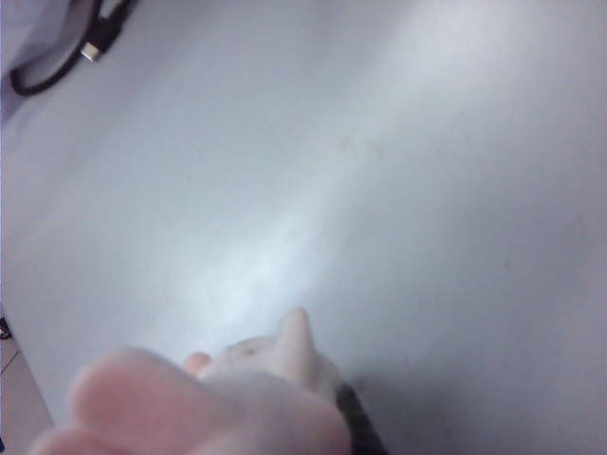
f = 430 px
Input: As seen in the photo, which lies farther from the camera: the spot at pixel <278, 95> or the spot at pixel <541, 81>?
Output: Farther: the spot at pixel <278, 95>
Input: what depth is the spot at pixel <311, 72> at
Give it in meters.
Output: Maybe 0.166 m.
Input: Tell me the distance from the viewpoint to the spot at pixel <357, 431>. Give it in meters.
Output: Its depth is about 0.083 m.
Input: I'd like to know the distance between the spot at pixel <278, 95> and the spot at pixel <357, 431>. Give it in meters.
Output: Somewhere around 0.127 m.
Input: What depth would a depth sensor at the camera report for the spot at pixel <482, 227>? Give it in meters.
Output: The camera is 0.118 m from the spot at pixel <482, 227>.
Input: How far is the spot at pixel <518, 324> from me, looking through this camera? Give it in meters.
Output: About 0.106 m.
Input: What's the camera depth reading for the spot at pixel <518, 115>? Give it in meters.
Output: Somewhere near 0.124 m.
